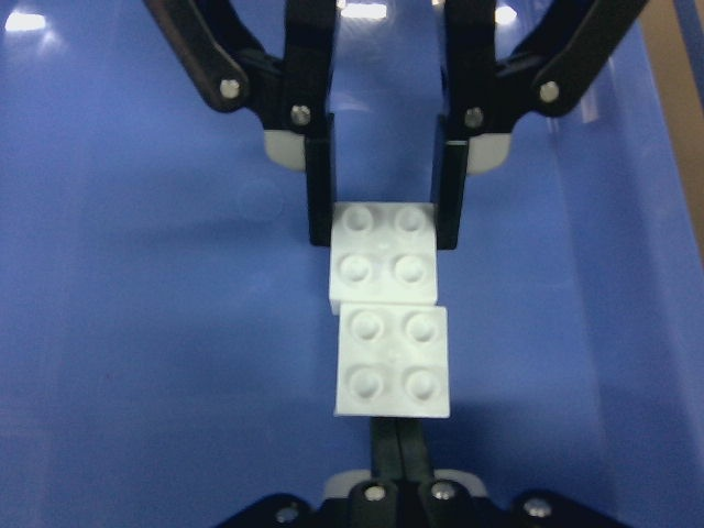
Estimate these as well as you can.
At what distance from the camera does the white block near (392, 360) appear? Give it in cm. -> 14 centimetres
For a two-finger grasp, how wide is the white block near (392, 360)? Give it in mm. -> 30 millimetres
